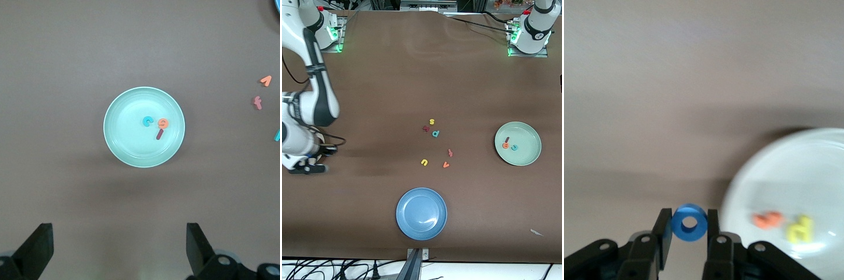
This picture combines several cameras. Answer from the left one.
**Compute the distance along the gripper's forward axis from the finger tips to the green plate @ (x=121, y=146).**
408 mm more.

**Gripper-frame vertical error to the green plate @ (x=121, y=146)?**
Jog 18 mm up.

